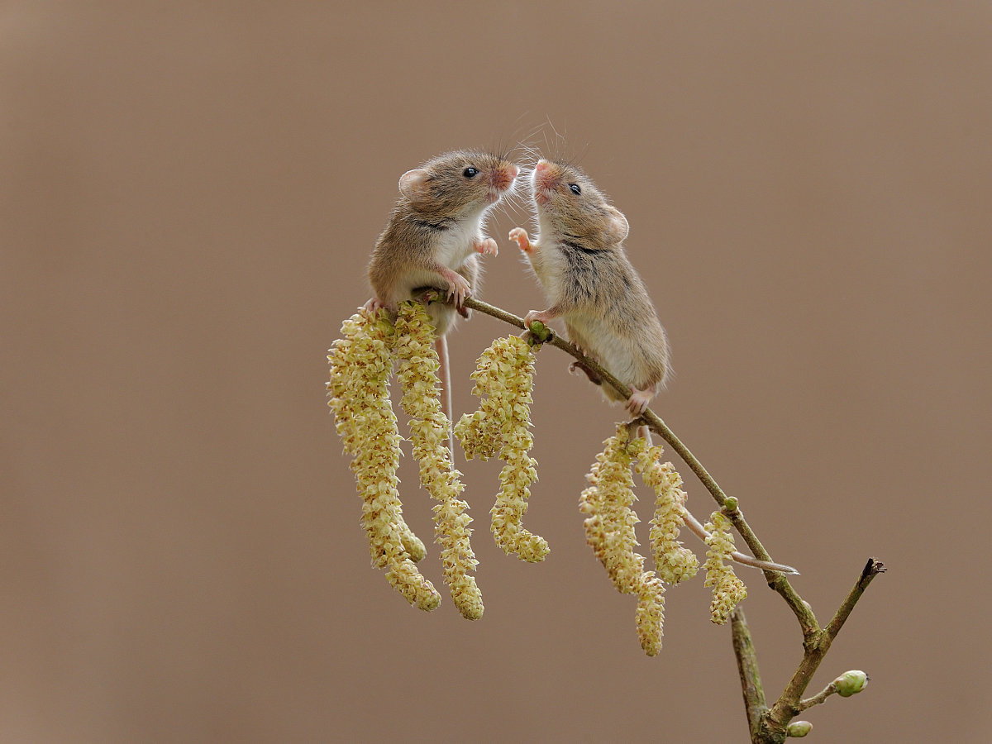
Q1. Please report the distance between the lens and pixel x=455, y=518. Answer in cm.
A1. 23.9 cm

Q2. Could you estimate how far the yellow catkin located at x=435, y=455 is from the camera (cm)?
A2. 24.1 cm

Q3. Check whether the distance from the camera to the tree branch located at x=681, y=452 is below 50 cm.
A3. Yes

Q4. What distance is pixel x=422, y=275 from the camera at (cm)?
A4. 26.1 cm

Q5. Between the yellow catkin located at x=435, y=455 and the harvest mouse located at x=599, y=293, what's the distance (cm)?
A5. 5.0 cm

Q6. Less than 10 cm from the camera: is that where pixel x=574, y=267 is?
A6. No

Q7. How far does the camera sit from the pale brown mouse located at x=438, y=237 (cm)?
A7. 26.5 cm

